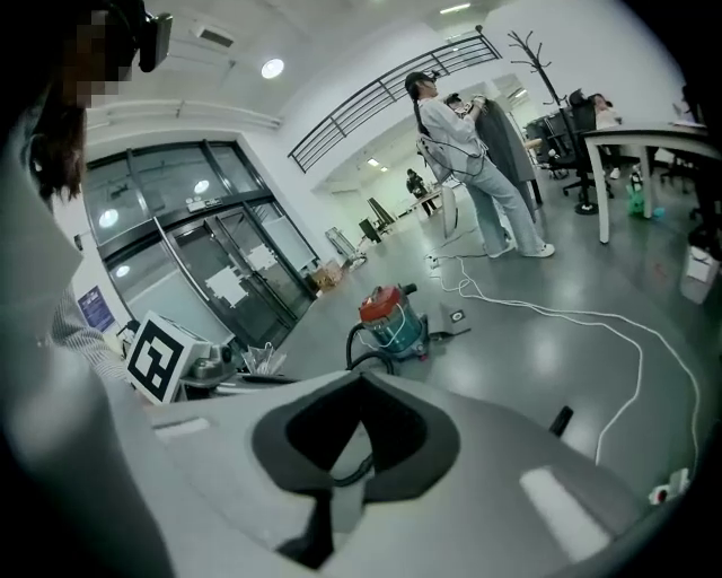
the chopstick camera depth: Chopstick not visible
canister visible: True
